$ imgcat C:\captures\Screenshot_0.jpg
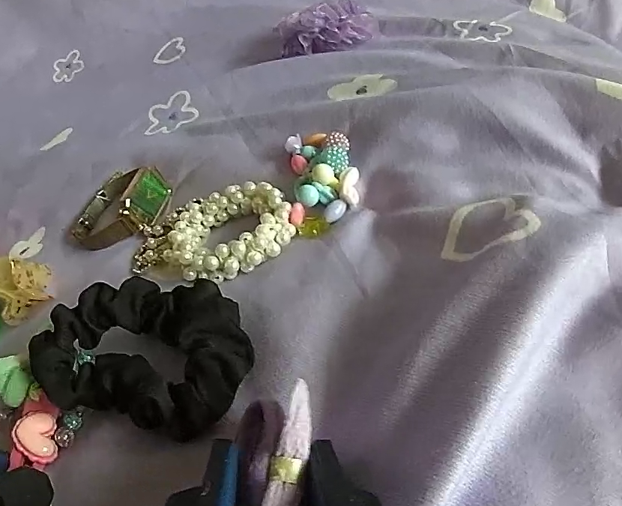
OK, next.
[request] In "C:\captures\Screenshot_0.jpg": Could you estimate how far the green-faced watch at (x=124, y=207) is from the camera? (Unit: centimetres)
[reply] ~22.9 cm
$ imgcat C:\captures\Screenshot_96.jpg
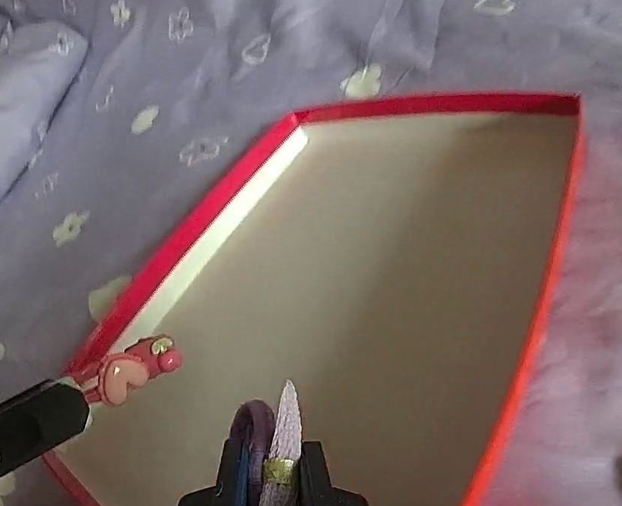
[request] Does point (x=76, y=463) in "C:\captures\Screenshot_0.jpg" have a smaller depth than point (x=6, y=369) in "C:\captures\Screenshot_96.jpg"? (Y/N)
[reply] Y
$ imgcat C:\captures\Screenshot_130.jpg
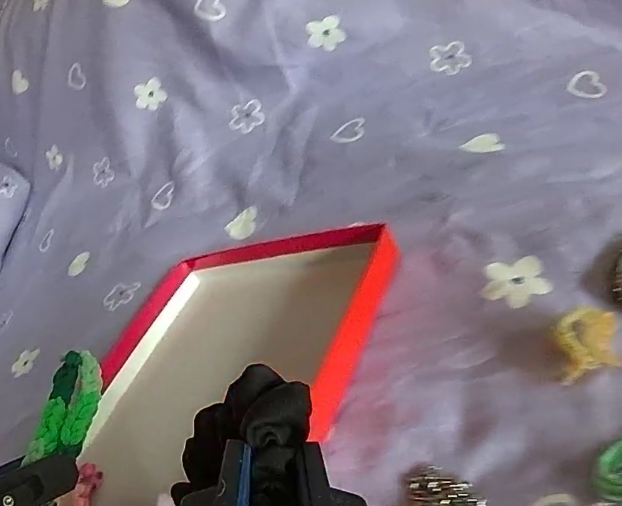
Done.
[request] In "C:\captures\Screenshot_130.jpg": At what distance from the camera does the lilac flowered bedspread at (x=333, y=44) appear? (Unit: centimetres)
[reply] ~49.3 cm
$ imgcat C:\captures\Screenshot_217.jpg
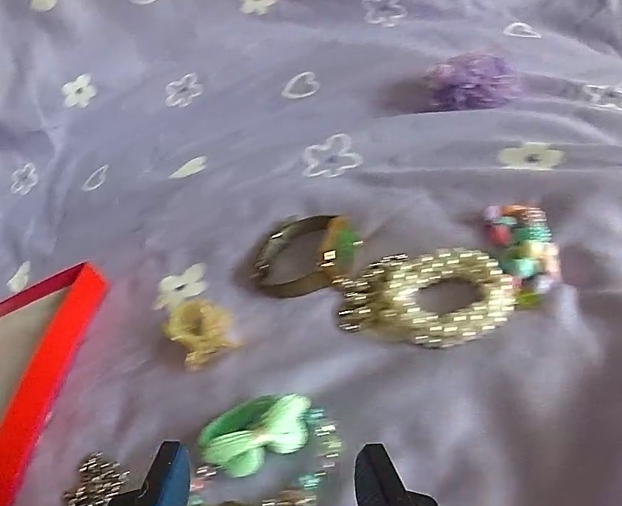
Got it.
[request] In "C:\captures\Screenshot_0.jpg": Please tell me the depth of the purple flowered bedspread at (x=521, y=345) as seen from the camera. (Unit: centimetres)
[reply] ~11.3 cm
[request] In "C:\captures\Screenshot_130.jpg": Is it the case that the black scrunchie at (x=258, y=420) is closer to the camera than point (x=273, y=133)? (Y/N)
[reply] Y
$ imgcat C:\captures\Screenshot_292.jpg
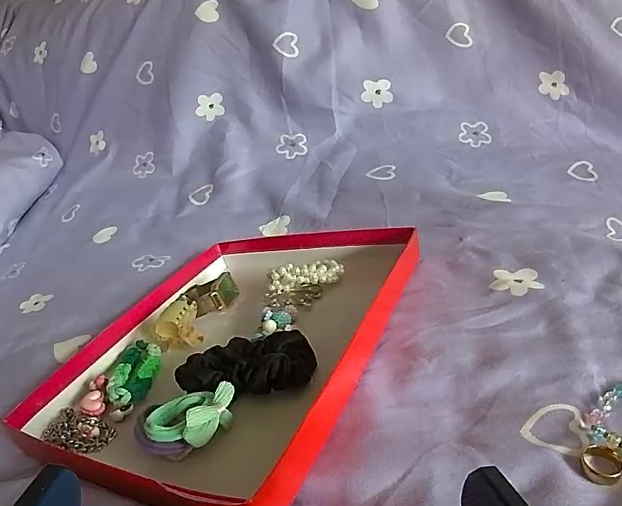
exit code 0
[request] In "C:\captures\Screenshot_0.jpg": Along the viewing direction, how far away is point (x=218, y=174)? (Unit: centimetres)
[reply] ~24.2 cm
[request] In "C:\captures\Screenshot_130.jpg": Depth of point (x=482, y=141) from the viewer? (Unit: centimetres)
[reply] ~36.6 cm
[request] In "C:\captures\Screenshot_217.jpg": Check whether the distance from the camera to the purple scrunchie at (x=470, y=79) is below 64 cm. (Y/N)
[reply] Y
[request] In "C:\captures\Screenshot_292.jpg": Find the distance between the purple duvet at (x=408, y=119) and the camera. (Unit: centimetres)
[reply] ~59.4 cm
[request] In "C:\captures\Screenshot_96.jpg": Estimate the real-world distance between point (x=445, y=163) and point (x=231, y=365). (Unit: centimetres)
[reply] ~16.3 cm
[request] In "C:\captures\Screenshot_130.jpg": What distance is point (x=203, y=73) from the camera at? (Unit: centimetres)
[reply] ~53.7 cm
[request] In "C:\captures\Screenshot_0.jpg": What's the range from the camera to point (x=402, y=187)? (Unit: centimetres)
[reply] ~19.6 cm
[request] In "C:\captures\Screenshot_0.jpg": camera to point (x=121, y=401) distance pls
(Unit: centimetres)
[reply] ~13.9 cm
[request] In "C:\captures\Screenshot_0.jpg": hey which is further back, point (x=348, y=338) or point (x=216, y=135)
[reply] Point (x=216, y=135)
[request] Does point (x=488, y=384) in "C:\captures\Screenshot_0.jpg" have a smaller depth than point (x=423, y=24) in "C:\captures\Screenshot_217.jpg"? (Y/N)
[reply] Y
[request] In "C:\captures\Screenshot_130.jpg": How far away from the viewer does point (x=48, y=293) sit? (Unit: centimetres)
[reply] ~53.1 cm
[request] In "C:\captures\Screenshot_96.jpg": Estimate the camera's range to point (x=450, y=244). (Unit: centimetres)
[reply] ~21.2 cm
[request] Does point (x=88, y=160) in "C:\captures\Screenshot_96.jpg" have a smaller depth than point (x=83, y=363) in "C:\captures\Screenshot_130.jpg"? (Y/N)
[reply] N
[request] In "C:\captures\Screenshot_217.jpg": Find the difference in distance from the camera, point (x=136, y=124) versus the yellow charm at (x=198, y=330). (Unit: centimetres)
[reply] ~27.4 cm
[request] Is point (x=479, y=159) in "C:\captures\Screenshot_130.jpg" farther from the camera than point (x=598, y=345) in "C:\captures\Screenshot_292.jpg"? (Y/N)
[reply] Y
